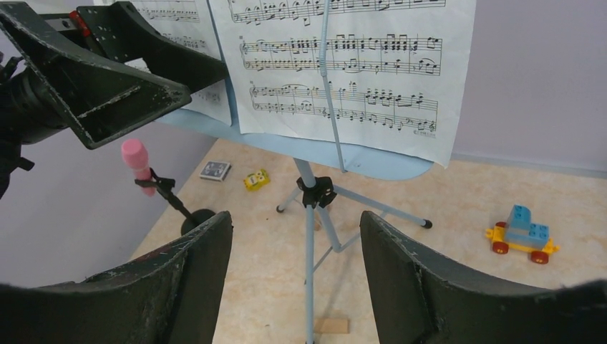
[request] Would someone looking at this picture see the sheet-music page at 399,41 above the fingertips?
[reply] Yes.
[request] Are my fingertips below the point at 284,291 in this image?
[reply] No.
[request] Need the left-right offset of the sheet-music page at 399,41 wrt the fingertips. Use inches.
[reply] That's 2.6 inches to the right.
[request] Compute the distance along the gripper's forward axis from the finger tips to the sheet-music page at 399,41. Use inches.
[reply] 4.5 inches ahead.
